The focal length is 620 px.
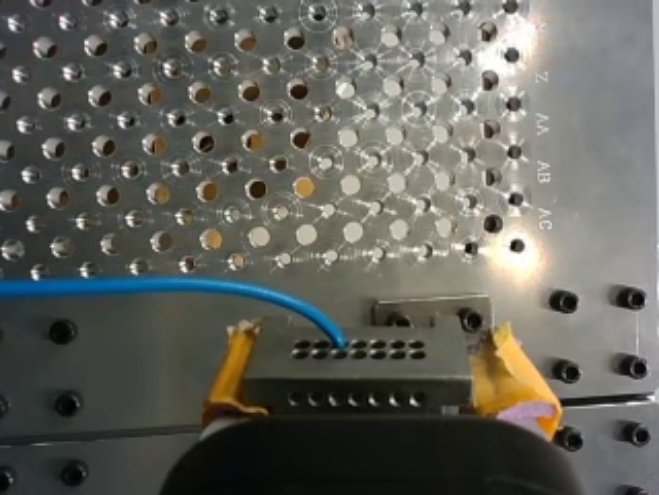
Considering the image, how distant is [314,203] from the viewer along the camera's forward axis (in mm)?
262

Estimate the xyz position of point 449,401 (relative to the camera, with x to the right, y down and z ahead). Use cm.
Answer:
(2.1, 2.6, 10.5)

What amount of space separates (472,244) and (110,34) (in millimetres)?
172

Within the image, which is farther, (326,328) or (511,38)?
(511,38)

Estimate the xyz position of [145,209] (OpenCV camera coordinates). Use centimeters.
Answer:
(-7.6, -1.6, 26.1)

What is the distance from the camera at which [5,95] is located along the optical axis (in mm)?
259

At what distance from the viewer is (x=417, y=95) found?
0.261 meters

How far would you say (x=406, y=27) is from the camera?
0.851 feet

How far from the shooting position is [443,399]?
0.105 m

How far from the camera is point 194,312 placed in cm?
26.4

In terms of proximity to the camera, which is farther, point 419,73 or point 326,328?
point 419,73

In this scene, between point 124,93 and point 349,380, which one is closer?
point 349,380

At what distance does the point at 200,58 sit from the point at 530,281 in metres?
0.167

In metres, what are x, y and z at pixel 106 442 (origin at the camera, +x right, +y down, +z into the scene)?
(-0.094, 0.082, 0.265)

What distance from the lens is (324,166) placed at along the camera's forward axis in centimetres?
26.2

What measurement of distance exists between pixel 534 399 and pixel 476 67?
18.6 cm

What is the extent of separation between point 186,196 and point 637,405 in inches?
8.48

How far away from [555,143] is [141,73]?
0.573 ft

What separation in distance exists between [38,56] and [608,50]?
235 mm

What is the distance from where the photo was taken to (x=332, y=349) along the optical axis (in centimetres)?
11.4

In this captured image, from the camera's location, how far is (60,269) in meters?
0.262
